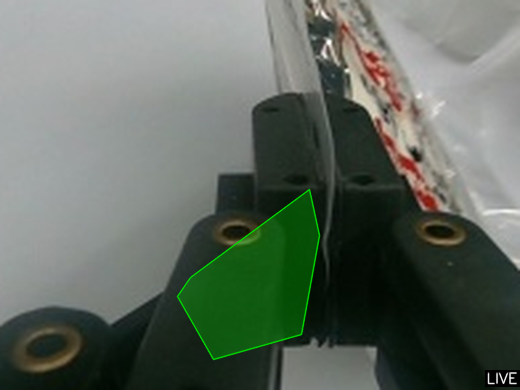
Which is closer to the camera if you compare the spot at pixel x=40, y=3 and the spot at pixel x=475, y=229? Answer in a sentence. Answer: The spot at pixel x=475, y=229 is closest.
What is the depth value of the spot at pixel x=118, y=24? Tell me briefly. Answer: Roughly 31.6 cm from the viewpoint.
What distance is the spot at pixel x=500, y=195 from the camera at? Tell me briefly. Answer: Estimated at 32.6 cm.
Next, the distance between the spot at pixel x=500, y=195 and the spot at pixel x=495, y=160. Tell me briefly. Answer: Around 2.9 cm.
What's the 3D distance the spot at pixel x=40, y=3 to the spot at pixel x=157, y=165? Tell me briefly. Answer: Just about 12.3 cm.
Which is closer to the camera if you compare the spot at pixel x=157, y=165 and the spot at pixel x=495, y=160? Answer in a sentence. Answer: That's the spot at pixel x=157, y=165.
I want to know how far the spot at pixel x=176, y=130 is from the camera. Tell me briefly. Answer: 28.1 cm or so.
